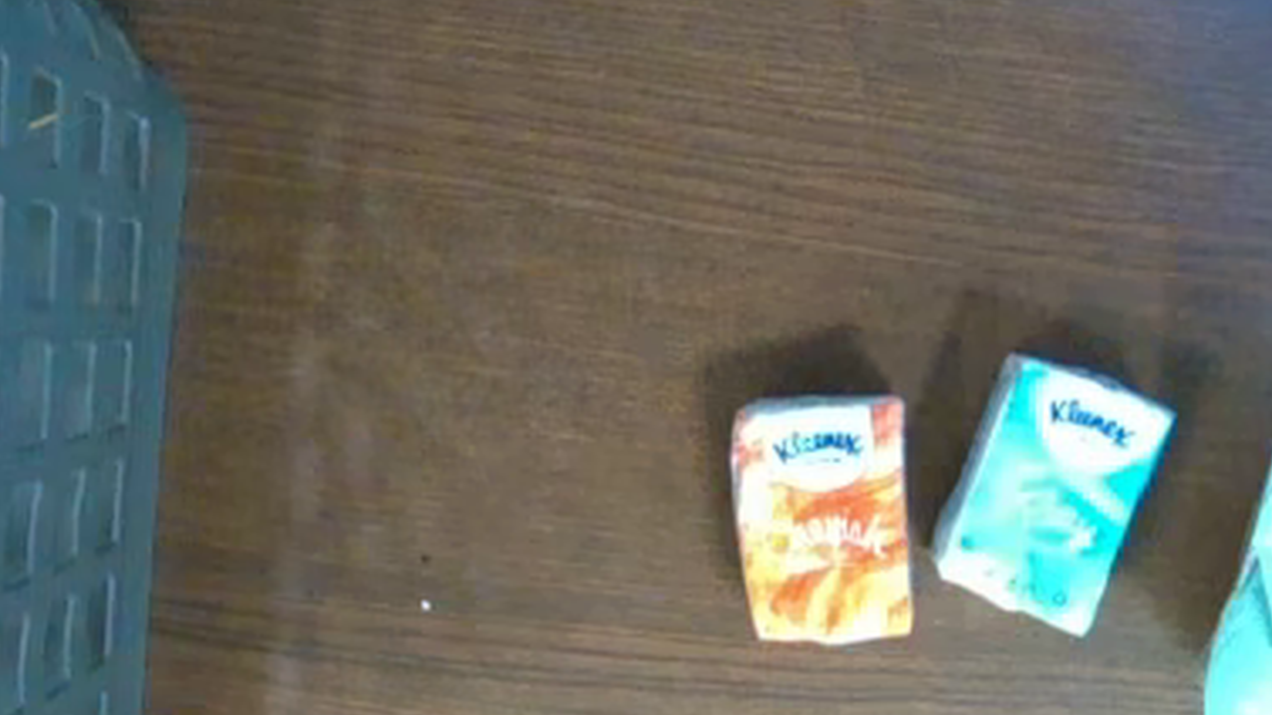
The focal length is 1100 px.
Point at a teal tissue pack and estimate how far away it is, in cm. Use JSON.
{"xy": [1071, 436], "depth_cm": 33.8}
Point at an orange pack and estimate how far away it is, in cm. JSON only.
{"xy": [818, 446], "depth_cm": 34.4}
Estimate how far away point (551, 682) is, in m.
0.380
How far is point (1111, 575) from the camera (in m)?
0.369
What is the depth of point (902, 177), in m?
0.366
